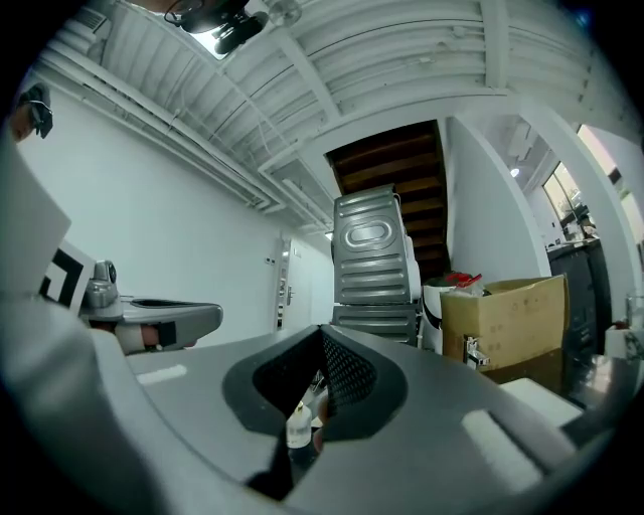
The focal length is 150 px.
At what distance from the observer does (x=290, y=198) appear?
6.707 feet

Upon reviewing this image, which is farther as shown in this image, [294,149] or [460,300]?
[294,149]

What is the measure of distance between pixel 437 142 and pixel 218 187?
262.0cm

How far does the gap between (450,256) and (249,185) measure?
10.275ft

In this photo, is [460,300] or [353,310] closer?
[460,300]

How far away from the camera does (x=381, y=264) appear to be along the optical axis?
0.890 metres

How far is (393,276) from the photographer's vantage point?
0.837 meters

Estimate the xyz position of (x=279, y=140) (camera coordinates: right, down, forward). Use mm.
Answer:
(-505, -1306, 1483)

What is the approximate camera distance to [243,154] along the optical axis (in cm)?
160.1

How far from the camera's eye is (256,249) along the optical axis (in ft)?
7.037

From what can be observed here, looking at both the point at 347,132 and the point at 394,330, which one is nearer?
the point at 394,330

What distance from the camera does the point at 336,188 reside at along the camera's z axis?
1.950m

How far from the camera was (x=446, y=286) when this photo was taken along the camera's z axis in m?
1.101

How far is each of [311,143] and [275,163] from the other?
1.655 feet

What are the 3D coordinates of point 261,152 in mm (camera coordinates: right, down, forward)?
(-769, -1256, 1611)

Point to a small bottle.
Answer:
(299,423)

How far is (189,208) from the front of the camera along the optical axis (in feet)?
4.420

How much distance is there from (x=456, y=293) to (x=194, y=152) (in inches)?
97.54
